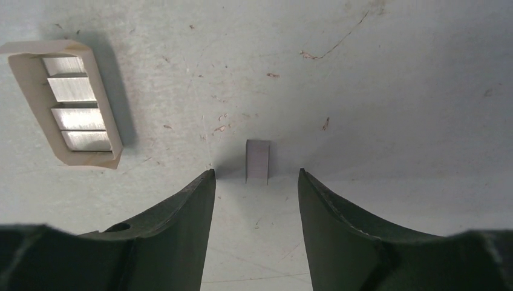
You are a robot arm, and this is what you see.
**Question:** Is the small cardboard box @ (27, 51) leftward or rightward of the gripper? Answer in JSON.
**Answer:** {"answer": "left"}

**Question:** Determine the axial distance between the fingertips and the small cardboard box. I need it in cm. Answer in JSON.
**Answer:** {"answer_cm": 1.6}

